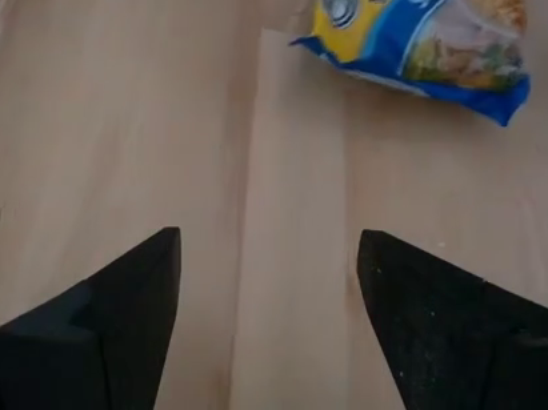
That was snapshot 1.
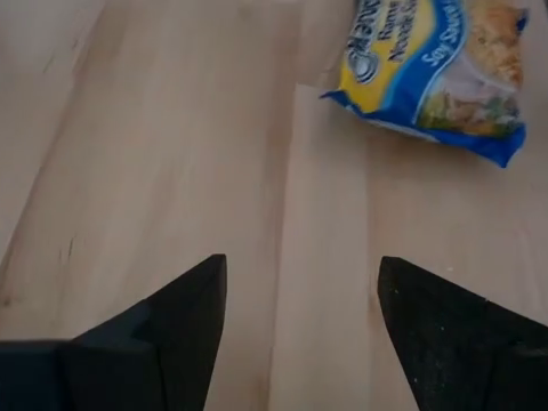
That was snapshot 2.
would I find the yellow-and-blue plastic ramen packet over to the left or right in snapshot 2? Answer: Right.
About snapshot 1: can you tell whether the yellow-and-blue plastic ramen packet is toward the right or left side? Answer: Right.
